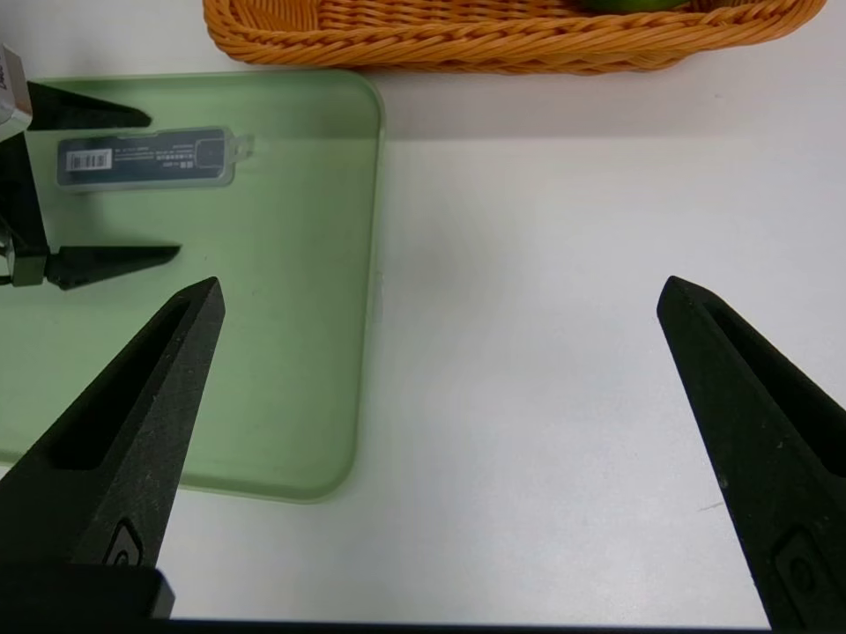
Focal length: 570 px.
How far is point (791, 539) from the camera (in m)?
0.07
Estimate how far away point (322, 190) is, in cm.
36.7
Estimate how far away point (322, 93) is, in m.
0.37
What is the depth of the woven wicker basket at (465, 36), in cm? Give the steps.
Physical size ≈ 26.8 cm
Opposite edges: (212, 36), (778, 36)
Size in pixels = 778 − 212 = 566 px
Distance from the camera = focal length × physical size / size in pixels = 570 × 26.8 / 566 = 27.0 cm
